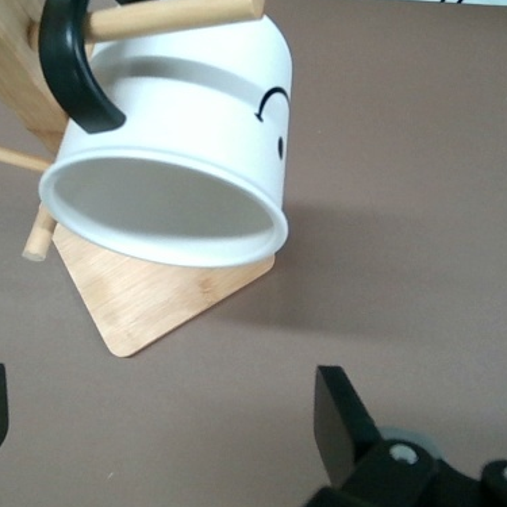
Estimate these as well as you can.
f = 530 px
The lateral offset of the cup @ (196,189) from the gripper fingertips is 1.2 centimetres to the right.
